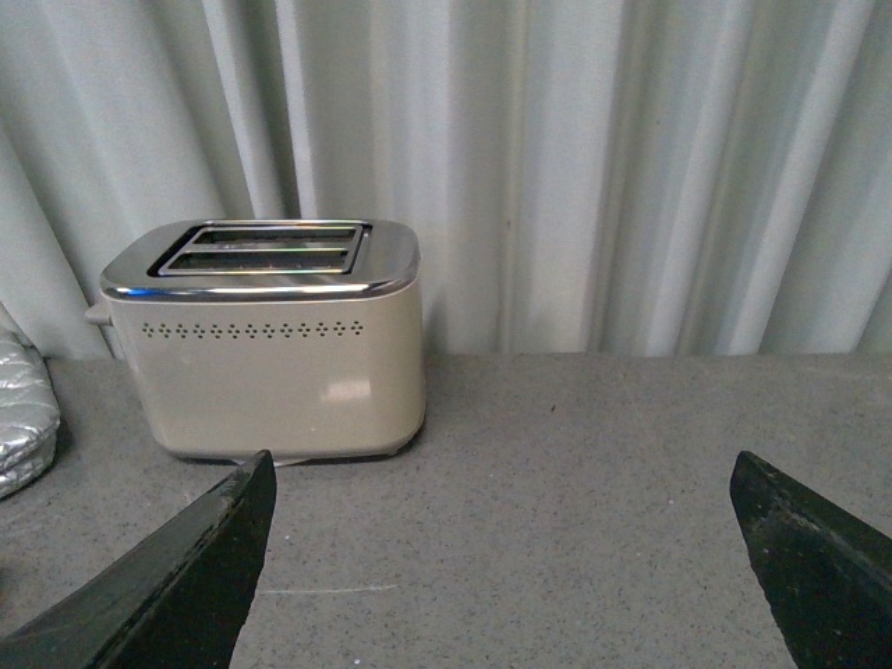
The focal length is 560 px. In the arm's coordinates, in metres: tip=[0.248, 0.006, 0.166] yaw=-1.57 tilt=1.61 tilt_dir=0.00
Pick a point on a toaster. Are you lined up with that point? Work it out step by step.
Toaster: at (272, 354)
Spot straight below the gripper: below the picture
Offset right in the picture ≈ -0.149 m
Offset up in the picture ≈ 0.301 m
Picture right, in the arm's axes = (cos(yaw), sin(yaw)) = (cos(-1.57), sin(-1.57)) = (0.001, -1.000)
Picture up, in the arm's axes = (-sin(yaw), cos(yaw)) = (1.000, 0.001)
Move = offset right × picture right + offset up × picture up = -0.149 × (0.001, -1.000) + 0.301 × (1.000, 0.001) = (0.301, 0.149) m
Goal = tip + move = (0.248, 0.006) + (0.301, 0.149) = (0.549, 0.155) m
Distance to move = √(0.301² + 0.149²) = 0.336 m
Lined up (within 0.02 m)? 0.336 ≥ 0.02, so no
